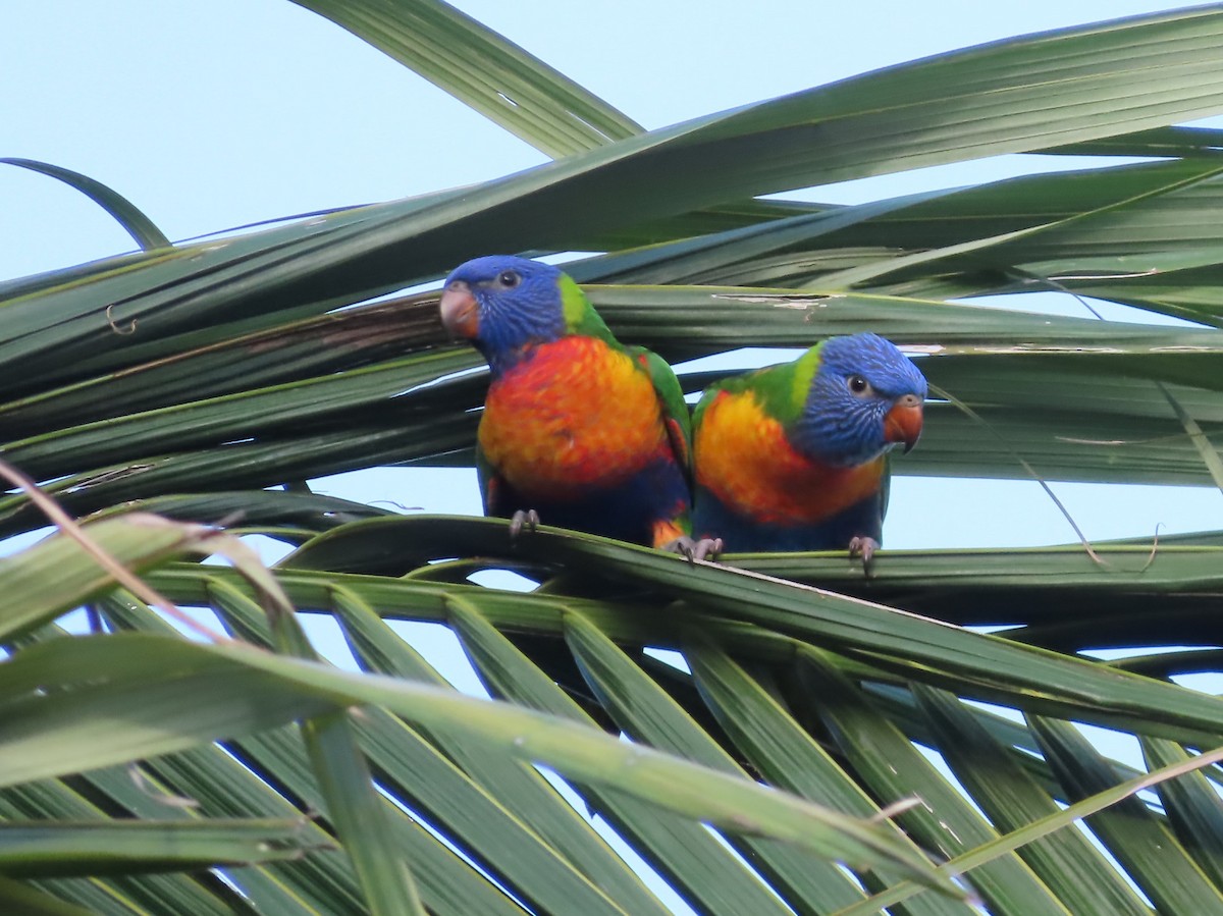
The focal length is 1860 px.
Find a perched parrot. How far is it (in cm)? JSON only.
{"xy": [571, 411], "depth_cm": 79.0}
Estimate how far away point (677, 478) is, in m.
0.828
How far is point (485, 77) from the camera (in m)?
0.703
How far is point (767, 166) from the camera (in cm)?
63.3
